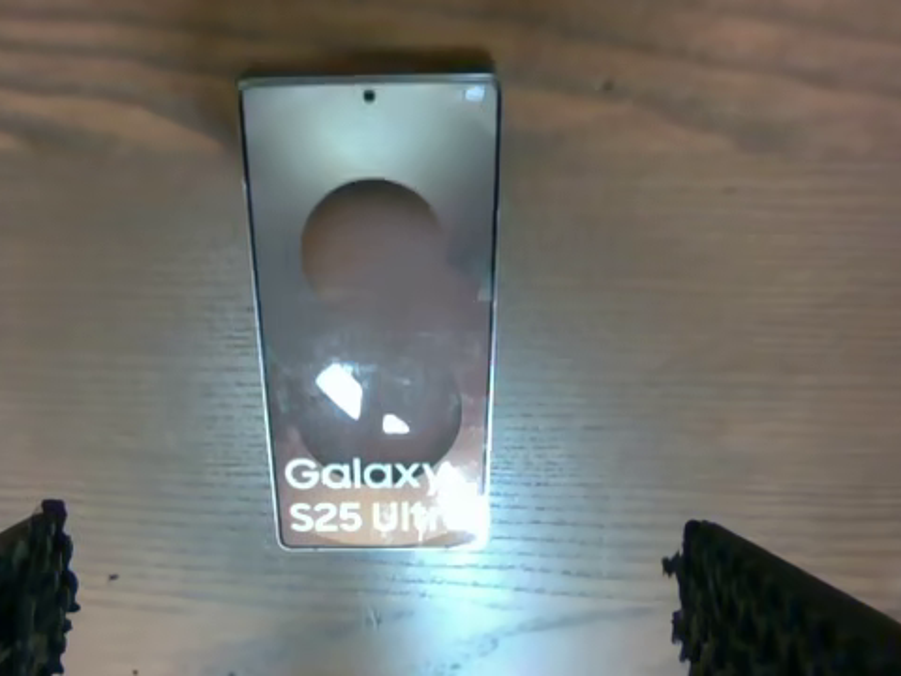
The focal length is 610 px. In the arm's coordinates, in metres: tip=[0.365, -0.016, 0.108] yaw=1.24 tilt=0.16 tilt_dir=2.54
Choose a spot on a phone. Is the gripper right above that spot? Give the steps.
Phone: at (370, 310)
Where the gripper would land: (373, 340)
Gap right in the picture ~ 0.000 m
Gap up in the picture ~ 0.009 m
Picture right, in the arm's axes = (cos(yaw), sin(yaw)) = (cos(1.24), sin(1.24)) = (0.325, 0.946)
Picture up, in the arm's axes = (-sin(yaw), cos(yaw)) = (-0.946, 0.325)
Move = gap right * picture right + gap up * picture up = 0.000 * (0.325, 0.946) + 0.009 * (-0.946, 0.325) = (-0.009, 0.003) m
New position = tip + move = (0.365, -0.016) + (-0.009, 0.003) = (0.356, -0.013) m
Distance to move = sqrt((-0.009)**2 + 0.003**2) = 0.009 m
Lined up (within 0.02 m)? 0.009 < 0.02, so yes
